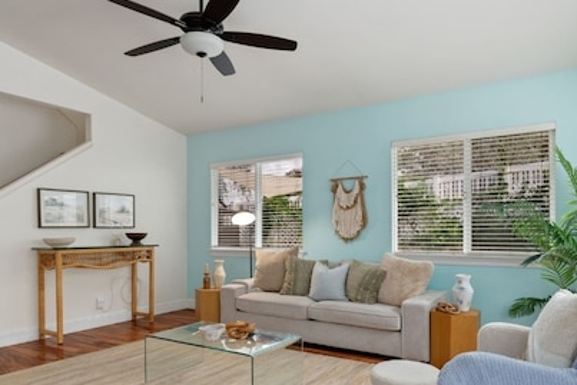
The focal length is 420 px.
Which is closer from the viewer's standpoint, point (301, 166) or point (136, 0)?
point (136, 0)

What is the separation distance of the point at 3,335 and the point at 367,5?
181 inches

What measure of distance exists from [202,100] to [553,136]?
3784 mm

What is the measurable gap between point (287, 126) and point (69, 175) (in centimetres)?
260

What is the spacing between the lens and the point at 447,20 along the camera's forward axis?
3.34 metres

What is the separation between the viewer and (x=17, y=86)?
15.2 ft

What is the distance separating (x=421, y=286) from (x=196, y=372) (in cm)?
213

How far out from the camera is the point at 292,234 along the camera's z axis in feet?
17.4

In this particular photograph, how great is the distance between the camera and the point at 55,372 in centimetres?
341

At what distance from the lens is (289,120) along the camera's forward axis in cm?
539

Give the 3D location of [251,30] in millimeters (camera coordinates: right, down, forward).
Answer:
(-307, -1380, 3825)

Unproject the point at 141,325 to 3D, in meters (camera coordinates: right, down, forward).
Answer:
(-1.78, 1.63, 5.07)

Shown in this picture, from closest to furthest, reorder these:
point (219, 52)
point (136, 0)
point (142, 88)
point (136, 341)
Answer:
point (219, 52) → point (136, 0) → point (136, 341) → point (142, 88)

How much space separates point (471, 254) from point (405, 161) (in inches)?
47.6

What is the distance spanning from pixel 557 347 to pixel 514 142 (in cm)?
265

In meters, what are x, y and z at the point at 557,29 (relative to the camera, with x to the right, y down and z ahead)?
(2.09, -1.25, 3.25)

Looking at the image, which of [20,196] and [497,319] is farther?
[20,196]

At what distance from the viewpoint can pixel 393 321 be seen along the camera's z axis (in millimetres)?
3525

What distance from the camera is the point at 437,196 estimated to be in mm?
4278

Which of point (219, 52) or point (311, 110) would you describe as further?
point (311, 110)

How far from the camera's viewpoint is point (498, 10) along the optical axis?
3149 millimetres

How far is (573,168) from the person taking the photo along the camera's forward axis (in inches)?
131

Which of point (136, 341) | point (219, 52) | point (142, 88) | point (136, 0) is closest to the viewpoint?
point (219, 52)
